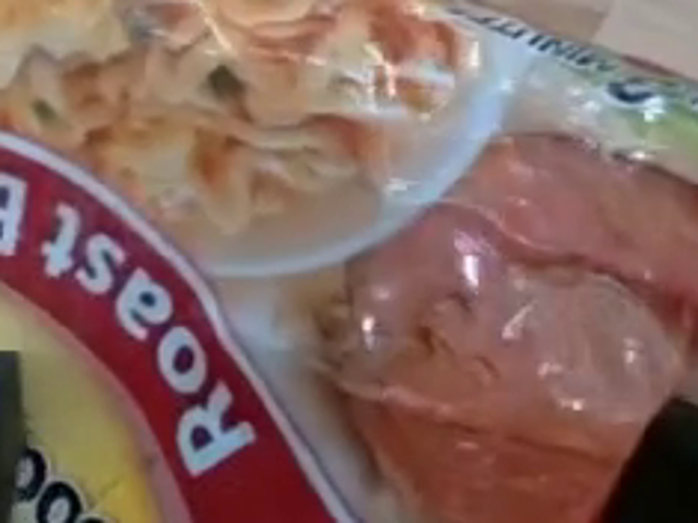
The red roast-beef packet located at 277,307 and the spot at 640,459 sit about 3.5 centimetres from each other.
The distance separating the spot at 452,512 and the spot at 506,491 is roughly 0.5 centimetres.
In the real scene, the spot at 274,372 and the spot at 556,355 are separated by 2.4 centimetres, point to point.
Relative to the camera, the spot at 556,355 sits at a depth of 7.7 centimetres.
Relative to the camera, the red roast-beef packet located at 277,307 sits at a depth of 8.6 centimetres.
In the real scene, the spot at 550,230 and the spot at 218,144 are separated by 3.0 centimetres, point to point.
